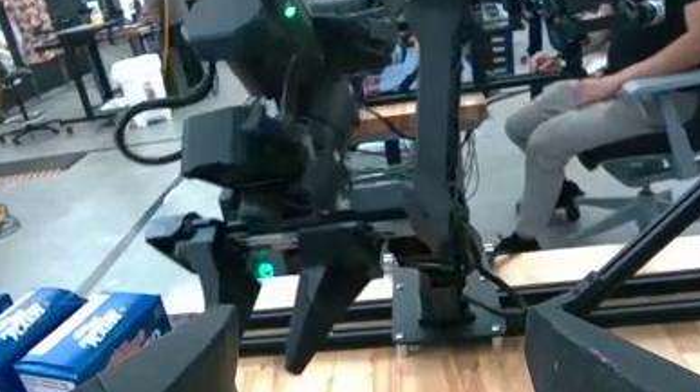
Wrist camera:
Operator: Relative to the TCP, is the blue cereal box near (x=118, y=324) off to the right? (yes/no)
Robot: No
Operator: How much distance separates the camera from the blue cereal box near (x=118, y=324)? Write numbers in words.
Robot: Thirty-one centimetres
